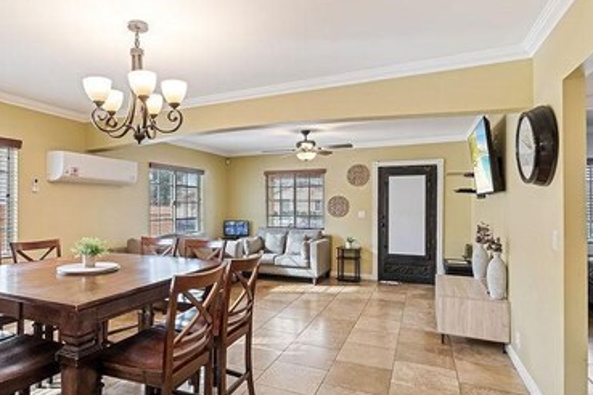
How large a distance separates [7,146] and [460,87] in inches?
166

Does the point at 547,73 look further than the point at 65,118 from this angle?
No

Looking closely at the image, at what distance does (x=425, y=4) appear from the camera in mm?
2334

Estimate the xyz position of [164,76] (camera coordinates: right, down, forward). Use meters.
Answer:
(-1.16, -1.05, 3.27)

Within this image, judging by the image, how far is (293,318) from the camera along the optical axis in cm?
471

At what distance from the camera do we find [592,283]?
5.37 m

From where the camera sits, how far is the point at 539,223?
113 inches

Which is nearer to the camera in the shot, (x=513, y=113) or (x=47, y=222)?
(x=513, y=113)

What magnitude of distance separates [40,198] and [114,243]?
1.29 metres

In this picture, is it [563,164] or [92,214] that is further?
[92,214]

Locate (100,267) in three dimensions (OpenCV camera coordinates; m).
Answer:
(-1.29, 0.45, 2.42)

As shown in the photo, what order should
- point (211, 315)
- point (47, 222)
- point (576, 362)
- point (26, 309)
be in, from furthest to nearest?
1. point (47, 222)
2. point (576, 362)
3. point (211, 315)
4. point (26, 309)

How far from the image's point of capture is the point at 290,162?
25.6 ft

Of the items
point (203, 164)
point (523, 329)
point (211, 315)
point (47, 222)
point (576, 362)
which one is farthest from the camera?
point (203, 164)

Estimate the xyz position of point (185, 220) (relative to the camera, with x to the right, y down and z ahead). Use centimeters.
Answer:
(-206, 42, 692)

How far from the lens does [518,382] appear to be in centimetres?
326

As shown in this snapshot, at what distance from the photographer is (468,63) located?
10.5 ft

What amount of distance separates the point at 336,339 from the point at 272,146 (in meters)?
4.06

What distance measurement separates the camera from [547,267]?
2730 millimetres

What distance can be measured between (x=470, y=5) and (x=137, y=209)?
4.74m

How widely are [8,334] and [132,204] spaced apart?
3.50 m

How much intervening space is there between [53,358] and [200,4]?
201 cm

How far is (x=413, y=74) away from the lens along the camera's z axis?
3.35 meters
